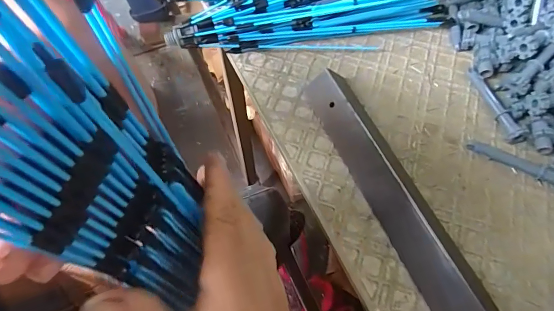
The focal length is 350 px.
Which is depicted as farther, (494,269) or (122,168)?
(494,269)

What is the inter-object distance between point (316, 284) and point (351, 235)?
2.425 feet

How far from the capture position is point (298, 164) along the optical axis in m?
0.339

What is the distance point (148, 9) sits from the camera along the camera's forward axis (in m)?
1.183

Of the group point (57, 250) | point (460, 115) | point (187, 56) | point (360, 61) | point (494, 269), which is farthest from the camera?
point (187, 56)

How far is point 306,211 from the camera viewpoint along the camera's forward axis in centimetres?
108.5

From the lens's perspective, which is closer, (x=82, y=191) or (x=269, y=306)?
(x=82, y=191)

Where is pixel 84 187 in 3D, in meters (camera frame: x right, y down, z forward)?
(-0.070, 0.012, 0.130)

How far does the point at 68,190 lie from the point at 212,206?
0.079 m

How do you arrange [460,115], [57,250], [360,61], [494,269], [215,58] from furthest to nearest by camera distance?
[215,58], [360,61], [460,115], [494,269], [57,250]

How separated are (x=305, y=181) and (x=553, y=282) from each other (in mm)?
223

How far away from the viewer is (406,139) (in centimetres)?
34.9

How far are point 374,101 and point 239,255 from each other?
0.813 feet

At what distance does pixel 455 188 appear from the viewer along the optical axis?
1.067 ft

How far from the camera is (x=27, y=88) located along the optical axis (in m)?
0.104

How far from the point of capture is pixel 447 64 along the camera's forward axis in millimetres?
397

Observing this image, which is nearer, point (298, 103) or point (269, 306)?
point (269, 306)

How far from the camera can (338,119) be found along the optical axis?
34.7cm

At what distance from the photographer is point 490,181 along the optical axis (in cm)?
32.9

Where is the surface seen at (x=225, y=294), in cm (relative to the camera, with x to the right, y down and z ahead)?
(-2.6, 7.0, 17.6)

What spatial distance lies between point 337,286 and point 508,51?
0.772m

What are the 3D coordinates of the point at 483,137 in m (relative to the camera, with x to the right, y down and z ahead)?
(0.208, -0.018, 0.350)
